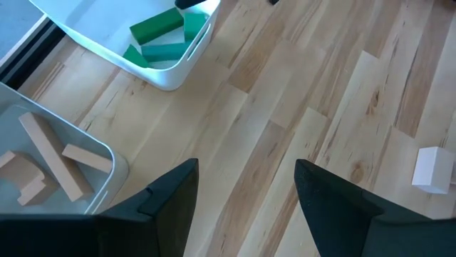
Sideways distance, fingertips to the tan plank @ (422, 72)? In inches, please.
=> 12.5 in right, roughly.
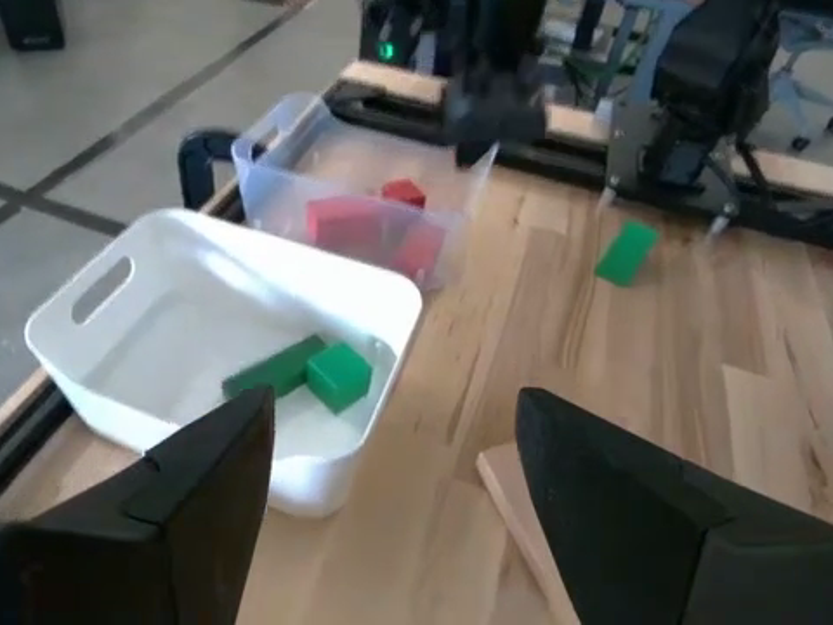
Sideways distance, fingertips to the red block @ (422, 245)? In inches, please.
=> 1.6 in right, roughly.
